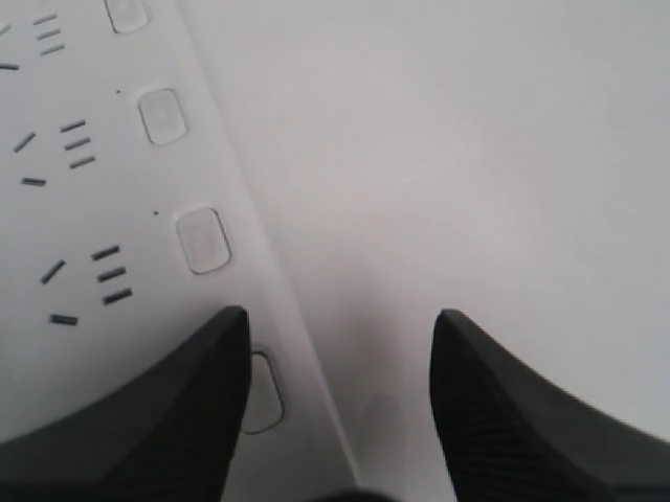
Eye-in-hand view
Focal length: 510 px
Let me know how far beyond the spot at (583, 435) the spot at (52, 147) sits along the viewing direction. Report lengths in cm. Return JSON. Answer: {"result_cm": 8.4}
Work out how far the spot at (91, 430) is from the camera's viewpoint. Report lengths in cm. Return JSON. Answer: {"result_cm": 6.6}
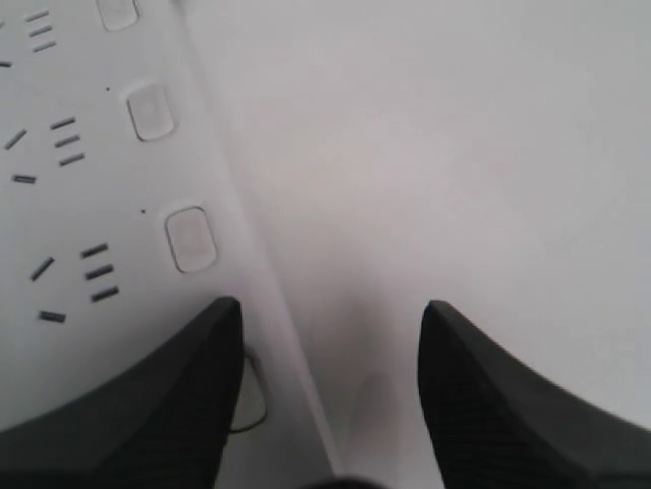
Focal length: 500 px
Work out how far the strip near (62, 203) is from the camera's viewpoint. Report lengths in cm. Return JSON. Answer: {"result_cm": 13.1}
